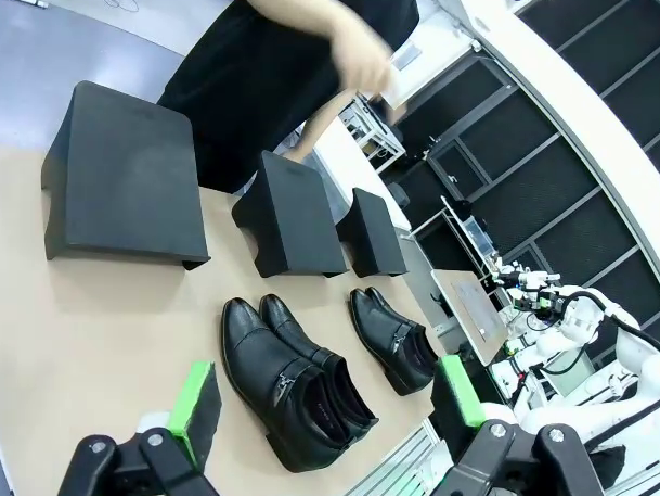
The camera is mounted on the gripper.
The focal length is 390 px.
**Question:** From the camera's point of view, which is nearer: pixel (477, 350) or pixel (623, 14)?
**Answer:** Pixel (477, 350).

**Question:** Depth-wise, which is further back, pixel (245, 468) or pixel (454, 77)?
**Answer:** Pixel (454, 77).

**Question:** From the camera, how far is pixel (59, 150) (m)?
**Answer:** Approximately 0.41 meters.

